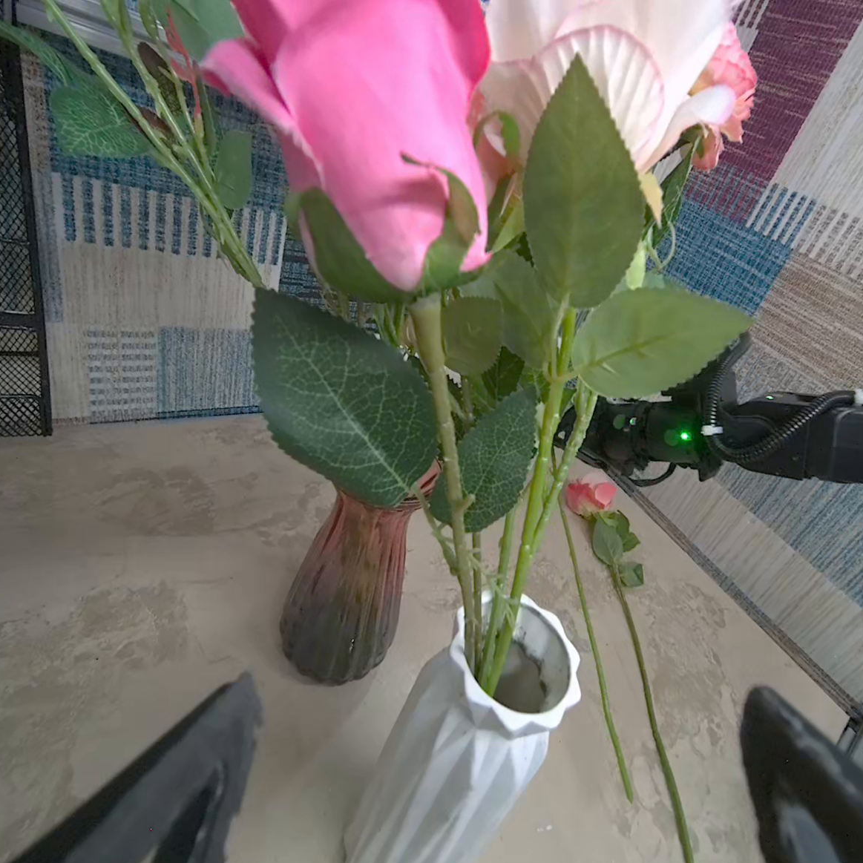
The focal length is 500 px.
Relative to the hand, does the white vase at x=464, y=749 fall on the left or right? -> left
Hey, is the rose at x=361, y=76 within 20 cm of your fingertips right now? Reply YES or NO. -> YES
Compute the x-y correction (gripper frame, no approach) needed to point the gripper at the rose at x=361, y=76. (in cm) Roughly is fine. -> 2 left, 10 up
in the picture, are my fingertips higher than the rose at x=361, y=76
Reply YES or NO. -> NO
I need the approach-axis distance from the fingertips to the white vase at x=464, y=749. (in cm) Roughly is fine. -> 9
